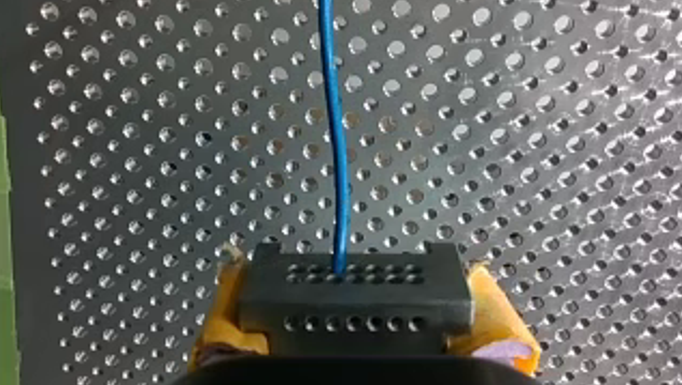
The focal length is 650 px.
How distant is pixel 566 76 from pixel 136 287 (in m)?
0.279

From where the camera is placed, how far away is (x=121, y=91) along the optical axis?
351mm

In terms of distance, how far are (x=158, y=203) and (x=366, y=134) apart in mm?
128

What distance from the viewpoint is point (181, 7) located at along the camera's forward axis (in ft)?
1.099

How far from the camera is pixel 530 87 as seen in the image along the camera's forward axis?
13.22 inches

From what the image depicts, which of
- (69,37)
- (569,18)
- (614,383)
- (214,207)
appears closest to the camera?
(569,18)

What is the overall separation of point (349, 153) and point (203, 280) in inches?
4.82

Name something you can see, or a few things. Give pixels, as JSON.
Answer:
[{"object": "blue cable", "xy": [334, 108]}, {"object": "black connector", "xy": [356, 287]}]

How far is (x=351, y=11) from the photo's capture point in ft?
1.069

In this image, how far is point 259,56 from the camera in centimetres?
34.1

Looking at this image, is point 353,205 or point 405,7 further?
point 353,205

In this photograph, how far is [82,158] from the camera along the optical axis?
0.368 m

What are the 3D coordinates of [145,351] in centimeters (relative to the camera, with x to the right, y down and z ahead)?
(-12.7, 10.3, 42.0)

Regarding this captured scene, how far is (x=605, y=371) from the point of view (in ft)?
1.315

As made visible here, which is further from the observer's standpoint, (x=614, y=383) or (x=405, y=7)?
(x=614, y=383)

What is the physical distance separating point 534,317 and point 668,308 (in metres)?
0.076

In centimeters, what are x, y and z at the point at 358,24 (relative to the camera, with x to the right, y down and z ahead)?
(0.9, -8.5, 32.8)

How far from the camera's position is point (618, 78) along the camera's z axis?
12.98 inches
